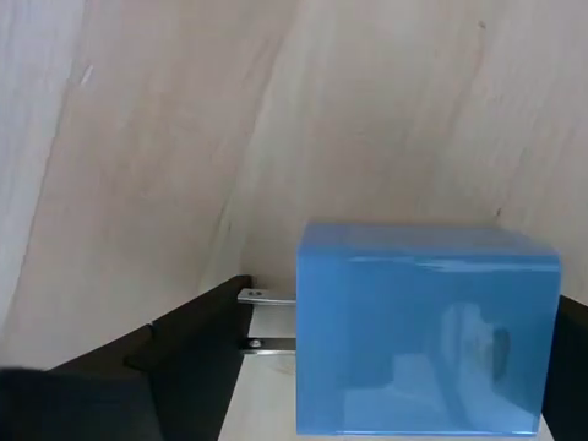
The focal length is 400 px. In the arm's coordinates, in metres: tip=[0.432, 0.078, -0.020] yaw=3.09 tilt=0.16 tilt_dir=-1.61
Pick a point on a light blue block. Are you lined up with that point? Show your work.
Light blue block: at (428, 330)
Where the gripper would land: (375, 293)
Error right in the image ≈ 0.007 m
Error up in the image ≈ 0.005 m, ignoring height (the point only appears below the landing spot because of the viewpoint)
Image right, in the arm's axes = (cos(yaw), sin(yaw)) = (cos(3.09), sin(3.09)) = (-0.999, 0.052)
Image up, in the arm's axes = (-sin(yaw), cos(yaw)) = (-0.052, -0.999)
Move = error right * image right + error up * image up = 0.007 * (-0.999, 0.052) + 0.005 * (-0.052, -0.999) = (-0.007, -0.005) m
Target = tip + move = (0.432, 0.078) + (-0.007, -0.005) = (0.425, 0.073) m
Distance to move = sqrt((-0.007)^2 + (-0.005)^2) = 0.009 m
Lined up (within 0.02 m)? 0.009 < 0.02, so yes
